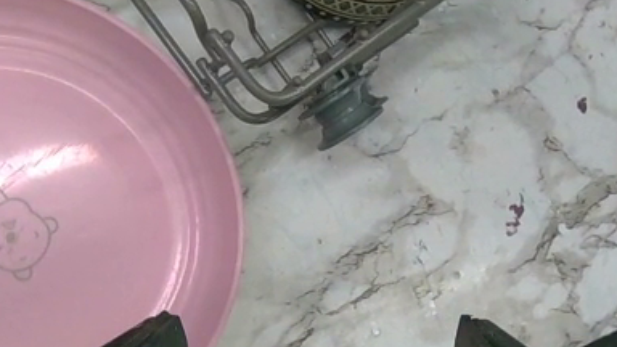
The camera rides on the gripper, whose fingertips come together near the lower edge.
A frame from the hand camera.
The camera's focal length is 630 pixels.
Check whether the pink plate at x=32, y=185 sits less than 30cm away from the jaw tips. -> Yes.
